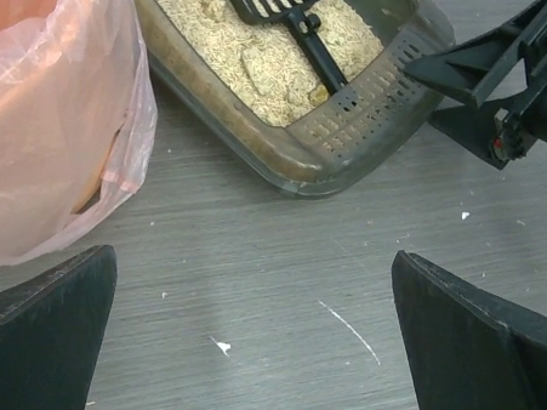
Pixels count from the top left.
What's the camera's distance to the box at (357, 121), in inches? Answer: Roughly 16.4in from the viewpoint.
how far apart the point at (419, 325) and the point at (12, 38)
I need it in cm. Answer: Estimated: 19.7cm.
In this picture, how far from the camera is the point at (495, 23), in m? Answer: 0.579m, roughly.
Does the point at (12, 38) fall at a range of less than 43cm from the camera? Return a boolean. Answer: True
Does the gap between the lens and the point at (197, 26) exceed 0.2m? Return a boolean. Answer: True
